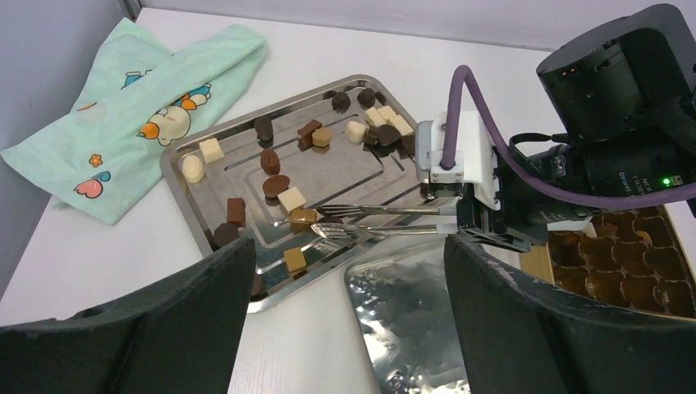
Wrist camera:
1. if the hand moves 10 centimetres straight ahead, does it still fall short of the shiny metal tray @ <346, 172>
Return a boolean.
True
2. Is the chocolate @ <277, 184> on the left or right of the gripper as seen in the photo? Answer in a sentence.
That's left.
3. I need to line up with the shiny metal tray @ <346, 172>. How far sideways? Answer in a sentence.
My estimate is 0.5 centimetres left.
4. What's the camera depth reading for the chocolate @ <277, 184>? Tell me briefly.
Approximately 45.2 centimetres.
